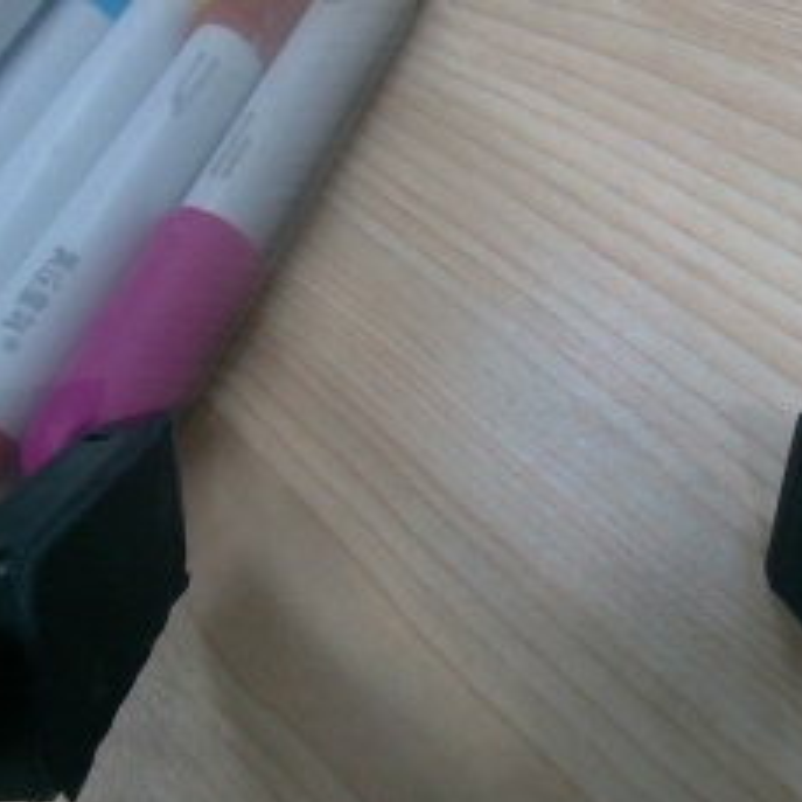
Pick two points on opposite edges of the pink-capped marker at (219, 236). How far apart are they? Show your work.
Real span ≈ 1.5 cm
Opposite edges: (178, 210), (264, 265)
Span in pixels = √((264 - 178)² + (265 - 210)²) = 102 px
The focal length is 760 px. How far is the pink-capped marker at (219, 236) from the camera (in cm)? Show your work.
Depth = focal length · real span / span in pixels = 760 · 1.5 / 102 = 11.2 cm
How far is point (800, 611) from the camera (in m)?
0.097
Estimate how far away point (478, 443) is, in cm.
11.6
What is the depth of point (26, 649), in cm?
6.2
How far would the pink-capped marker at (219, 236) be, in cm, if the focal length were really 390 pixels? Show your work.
Depth = focal length · real span / span in pixels = 390 · 1.5 / 102 = 5.7 cm
